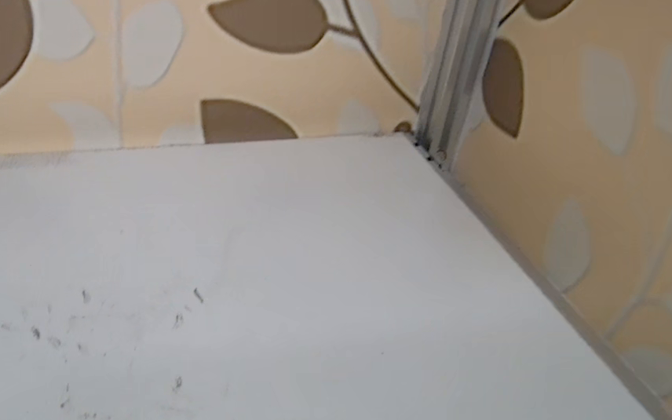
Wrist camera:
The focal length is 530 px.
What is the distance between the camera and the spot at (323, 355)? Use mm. roughly 301 millimeters
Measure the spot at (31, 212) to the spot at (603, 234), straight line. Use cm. roughly 42.5 centimeters
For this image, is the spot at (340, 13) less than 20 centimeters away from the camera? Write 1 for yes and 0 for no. 0
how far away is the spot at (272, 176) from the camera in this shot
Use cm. roughly 46.0 centimeters
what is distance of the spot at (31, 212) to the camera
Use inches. roughly 14.6 inches
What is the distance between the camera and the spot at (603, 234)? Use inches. roughly 16.8 inches
